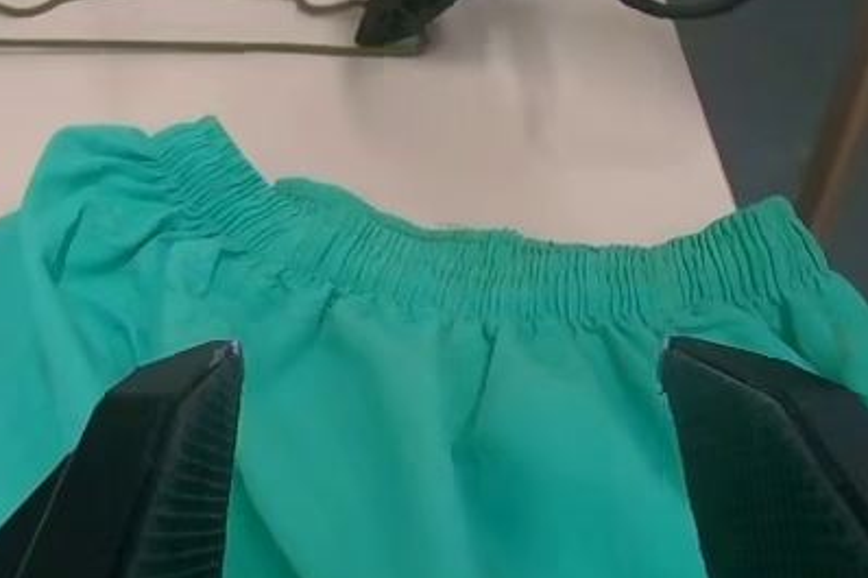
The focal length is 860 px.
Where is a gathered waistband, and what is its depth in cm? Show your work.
Position in the image: (487, 275)
Endpoints: (177, 196), (807, 285)
Size in pixels = √((807 - 177)² + (285 - 196)²) = 636 px
True size ≈ 19.7 cm
Distance = focal length × true size / size in pixels = 860 × 19.7 / 636 = 26.6 cm
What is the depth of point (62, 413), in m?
0.231
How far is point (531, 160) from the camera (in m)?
0.337
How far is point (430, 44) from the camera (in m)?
0.408
